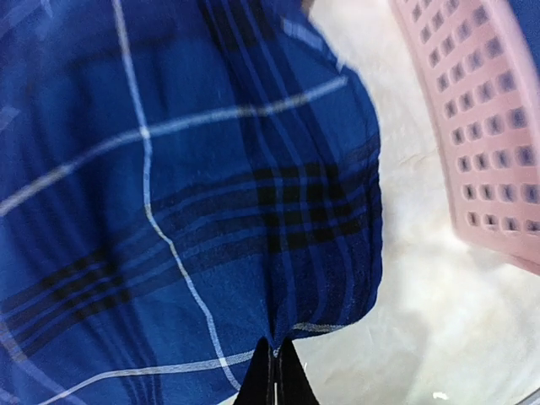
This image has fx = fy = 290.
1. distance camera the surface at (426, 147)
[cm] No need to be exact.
About 15 cm
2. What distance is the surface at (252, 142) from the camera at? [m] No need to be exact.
About 0.14 m
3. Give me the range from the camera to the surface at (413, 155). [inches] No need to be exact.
About 6 in
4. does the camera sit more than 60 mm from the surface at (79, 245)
Yes
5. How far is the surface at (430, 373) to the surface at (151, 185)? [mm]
About 216 mm
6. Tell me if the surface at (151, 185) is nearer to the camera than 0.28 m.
Yes
